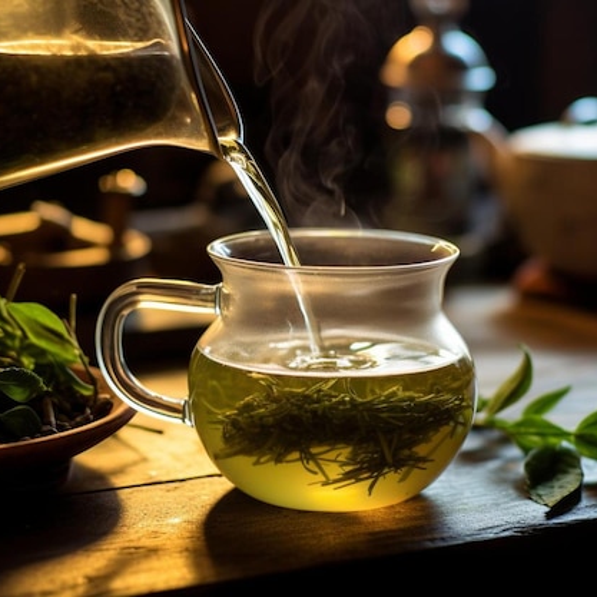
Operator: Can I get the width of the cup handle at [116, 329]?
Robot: Roughly 4.1cm.
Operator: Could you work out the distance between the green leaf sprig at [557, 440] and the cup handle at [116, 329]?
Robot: Roughly 17.0cm.
